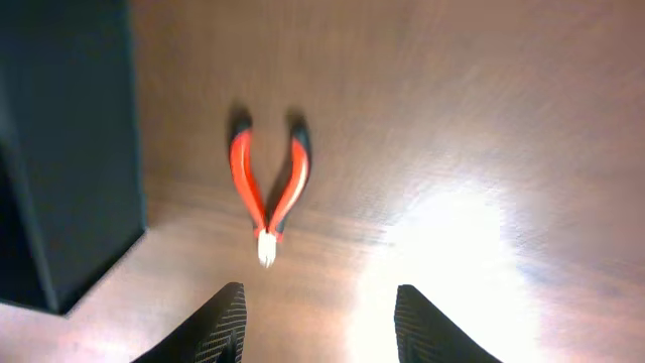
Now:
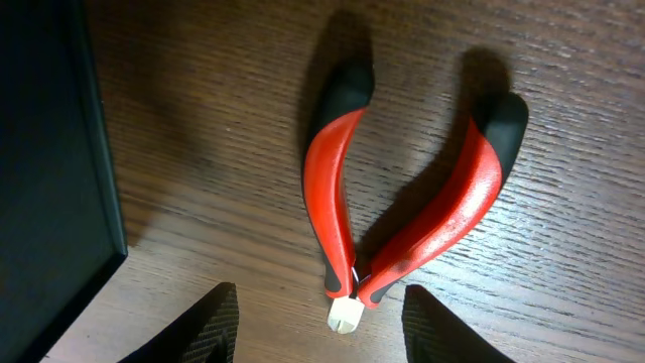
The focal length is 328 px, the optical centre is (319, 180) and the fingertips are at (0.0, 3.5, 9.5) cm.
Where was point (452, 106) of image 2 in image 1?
[285, 134]
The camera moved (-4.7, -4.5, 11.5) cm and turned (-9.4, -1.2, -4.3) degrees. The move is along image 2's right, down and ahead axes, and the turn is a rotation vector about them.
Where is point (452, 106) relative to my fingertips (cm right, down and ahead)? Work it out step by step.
Match in image 1: (285, 134)
Lens distortion: small
With the camera's turn undone = (285, 134) rotated by (9.4, 1.2, 4.3) degrees = (297, 75)
Parallax in x = 297 - 452 = -155 px
Pixels from centre = 297 - 319 = -22 px
Depth = (focal length * move right - pixels from centre * move ahead) / parallax = (328 * (-4.7) - (-22) * 11.5) / (-155) = (-1541.6 - (-253)) / (-155) = -1288.6 / (-155) = 8.3 cm
Right of the camera = (x - centre x) * depth / focal length = (452 - 319) * 8.3 / 328 = 3.4 cm
Down from the camera = (y - centre y) * depth / focal length = (106 - 180) * 8.3 / 328 = -1.9 cm
From the fingertips = (right, down, depth) - fingertips = (3.4, -1.9, 8.3) - (0.0, 3.5, 9.5) = (3.4, -5.4, -1.2) cm
If I closed now, would that point be between the fingertips? no
